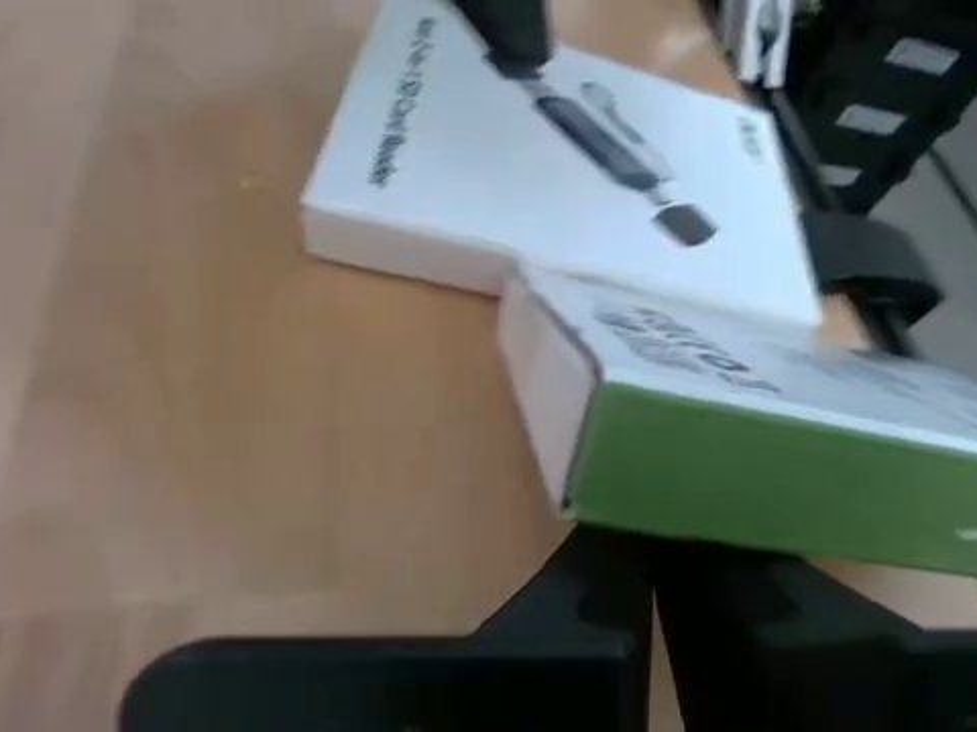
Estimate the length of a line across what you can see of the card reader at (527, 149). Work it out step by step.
Actual span ≈ 11.9 cm
Endpoints: (334, 121), (789, 187)
Span in the image = sqrt((789 - 334)^2 + (187 - 121)^2) = 460 px
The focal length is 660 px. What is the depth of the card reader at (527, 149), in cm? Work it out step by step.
Distance = focal length * actual span / span in the image = 660 * 11.9 / 460 = 17.1 cm
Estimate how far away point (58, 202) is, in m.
0.128
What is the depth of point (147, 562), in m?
0.100
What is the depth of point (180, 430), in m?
0.112
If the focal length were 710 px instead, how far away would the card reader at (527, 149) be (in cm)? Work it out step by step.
Distance = focal length * actual span / span in the image = 710 * 11.9 / 460 = 18.4 cm
